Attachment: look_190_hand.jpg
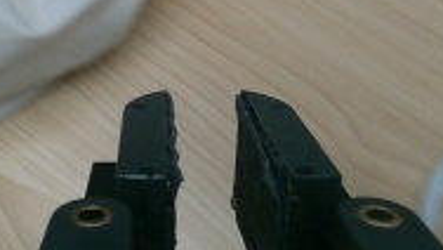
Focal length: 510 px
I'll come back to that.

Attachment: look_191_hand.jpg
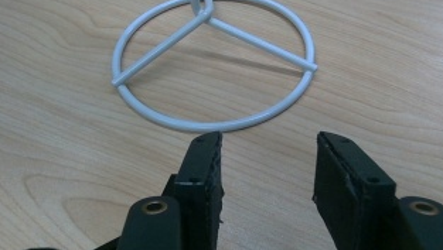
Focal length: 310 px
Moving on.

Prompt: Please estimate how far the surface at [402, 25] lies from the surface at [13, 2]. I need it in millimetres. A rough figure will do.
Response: 308

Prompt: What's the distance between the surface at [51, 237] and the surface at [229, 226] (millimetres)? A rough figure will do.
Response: 82

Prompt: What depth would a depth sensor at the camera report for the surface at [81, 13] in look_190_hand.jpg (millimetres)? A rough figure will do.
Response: 223

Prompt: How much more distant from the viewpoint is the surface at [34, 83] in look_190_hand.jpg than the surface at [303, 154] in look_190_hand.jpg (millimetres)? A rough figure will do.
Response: 145

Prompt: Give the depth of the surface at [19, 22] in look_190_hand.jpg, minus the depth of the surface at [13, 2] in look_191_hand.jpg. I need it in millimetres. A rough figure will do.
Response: -57

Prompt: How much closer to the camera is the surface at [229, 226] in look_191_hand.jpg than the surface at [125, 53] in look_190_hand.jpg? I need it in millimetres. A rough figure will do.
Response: 113

